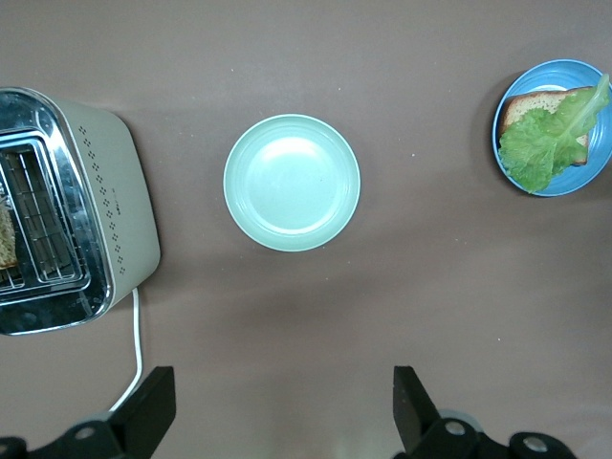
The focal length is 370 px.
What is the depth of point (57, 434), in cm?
61.3
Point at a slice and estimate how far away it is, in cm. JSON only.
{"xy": [538, 99], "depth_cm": 53.6}
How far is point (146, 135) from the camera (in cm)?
53.3
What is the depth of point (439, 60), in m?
0.539
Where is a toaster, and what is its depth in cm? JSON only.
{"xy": [75, 200], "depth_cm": 36.8}
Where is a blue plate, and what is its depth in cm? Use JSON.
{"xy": [561, 74], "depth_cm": 54.7}
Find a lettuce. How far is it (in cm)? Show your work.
Position in the image: (538, 145)
Opposite edges: (548, 112), (583, 159)
Apparent span = sqrt((583 - 548)^2 + (159 - 112)^2) = 59 px
Physical span ≈ 9.0 cm
Distance from the camera = focal length * physical span / apparent span = 370 * 9.0 / 59 = 56.4 cm
